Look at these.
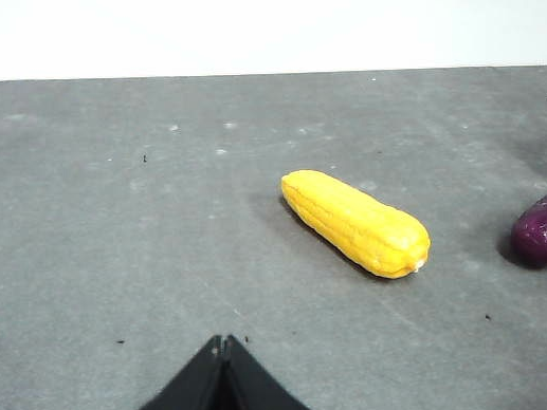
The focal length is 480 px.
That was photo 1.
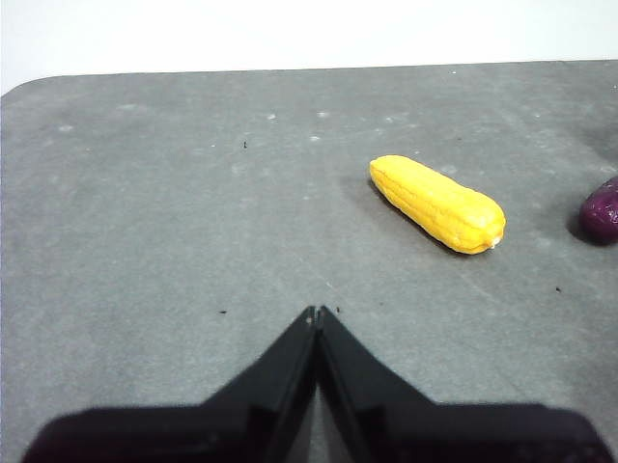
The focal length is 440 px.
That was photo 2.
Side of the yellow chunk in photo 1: right.
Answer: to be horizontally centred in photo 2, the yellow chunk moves left.
